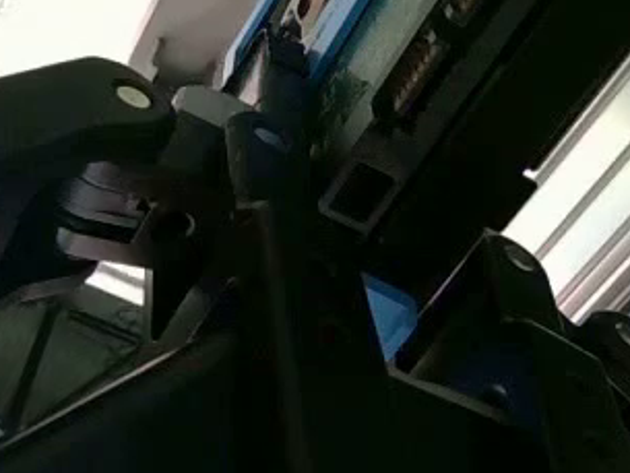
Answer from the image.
### What distance separates the spot at pixel (x=275, y=7) from the camera (centimetres)? Round it.
20

### So how far is the spot at pixel (x=595, y=430) from the spot at pixel (x=492, y=304) (centimetres)? Round it.
3

### what depth is the spot at pixel (x=424, y=457) at
I need it in centimetres. Round it.
8

### Give me the depth of the spot at pixel (x=595, y=62). I need it in centimetres. Round it.
11

### Is the spot at pixel (x=595, y=430) or is the spot at pixel (x=492, y=304) the farther one from the camera?
spot at pixel (x=492, y=304)

### Depth of the spot at pixel (x=354, y=343) from the viewer (centimetres)? Round it.
8

